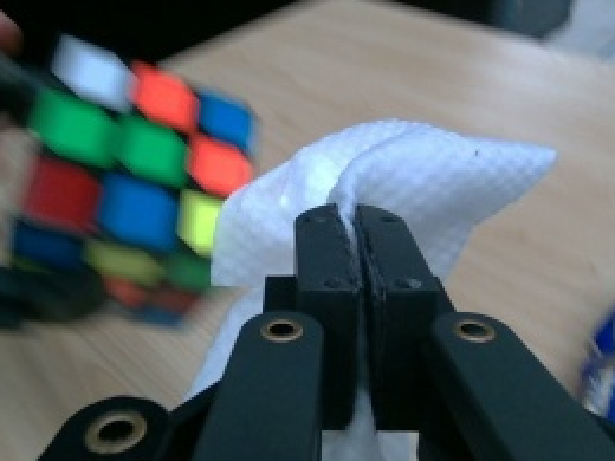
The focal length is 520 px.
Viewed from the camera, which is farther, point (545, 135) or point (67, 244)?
point (545, 135)

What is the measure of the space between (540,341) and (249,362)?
227mm

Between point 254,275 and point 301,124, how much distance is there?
0.952ft

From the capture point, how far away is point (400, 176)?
0.131m

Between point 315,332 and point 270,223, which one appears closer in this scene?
point 315,332

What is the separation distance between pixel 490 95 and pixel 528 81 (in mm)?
42

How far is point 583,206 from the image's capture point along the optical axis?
0.318m

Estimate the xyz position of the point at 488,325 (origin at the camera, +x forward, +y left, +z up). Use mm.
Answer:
(73, -26, -13)

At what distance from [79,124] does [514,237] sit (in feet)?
0.815

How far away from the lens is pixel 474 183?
138 mm

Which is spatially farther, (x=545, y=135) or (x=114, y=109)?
(x=545, y=135)

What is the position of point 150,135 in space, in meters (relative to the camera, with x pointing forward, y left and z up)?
(0.152, 0.047, 0.028)

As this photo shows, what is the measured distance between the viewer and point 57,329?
27.9 cm

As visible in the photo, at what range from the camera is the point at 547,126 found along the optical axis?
15.07 inches

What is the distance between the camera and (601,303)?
0.266 m

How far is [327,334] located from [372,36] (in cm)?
49.4

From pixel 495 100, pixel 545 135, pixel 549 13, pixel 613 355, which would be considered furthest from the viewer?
pixel 549 13

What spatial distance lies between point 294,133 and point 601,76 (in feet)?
0.873

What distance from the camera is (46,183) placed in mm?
133

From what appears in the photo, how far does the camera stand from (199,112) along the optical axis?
0.165m

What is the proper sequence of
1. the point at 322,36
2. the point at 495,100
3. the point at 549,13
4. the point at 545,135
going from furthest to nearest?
the point at 549,13 > the point at 322,36 > the point at 495,100 > the point at 545,135

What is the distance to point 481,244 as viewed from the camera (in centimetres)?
30.1

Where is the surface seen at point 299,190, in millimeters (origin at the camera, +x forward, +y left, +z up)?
(139, 2, 11)
